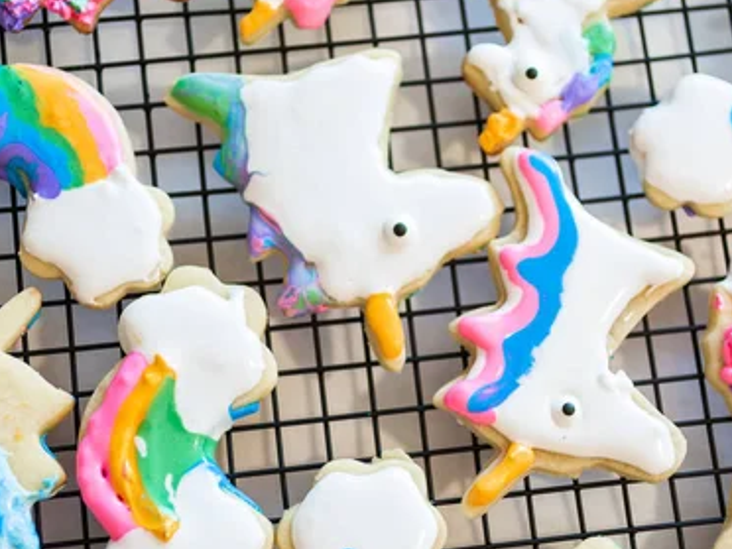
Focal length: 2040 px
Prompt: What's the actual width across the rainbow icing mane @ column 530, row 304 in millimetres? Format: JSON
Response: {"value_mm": 26}

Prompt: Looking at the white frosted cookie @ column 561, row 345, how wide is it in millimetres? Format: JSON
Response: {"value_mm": 62}

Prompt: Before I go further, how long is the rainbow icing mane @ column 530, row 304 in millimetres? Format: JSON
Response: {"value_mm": 72}

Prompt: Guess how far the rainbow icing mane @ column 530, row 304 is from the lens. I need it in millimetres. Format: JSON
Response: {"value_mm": 554}

